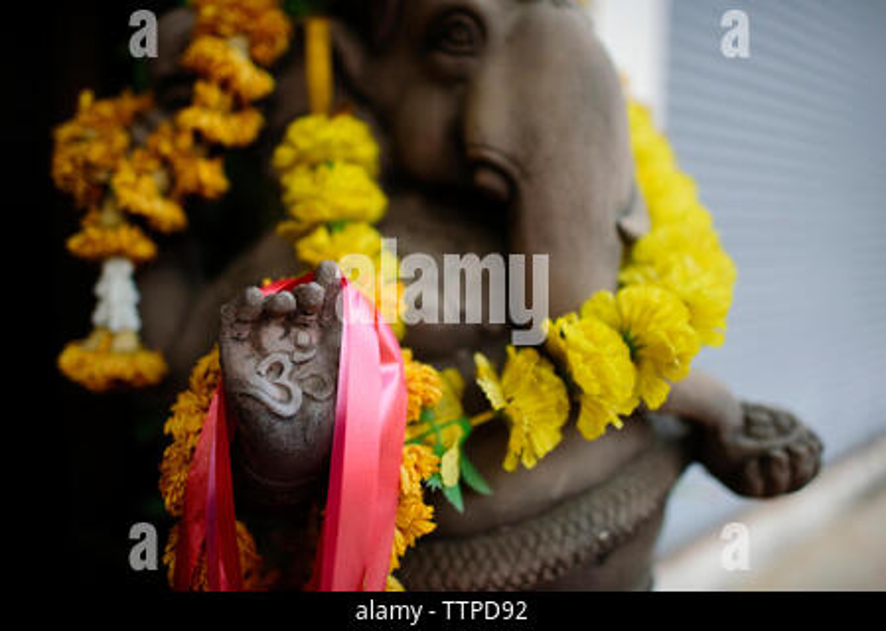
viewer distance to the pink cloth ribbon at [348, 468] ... 475 millimeters
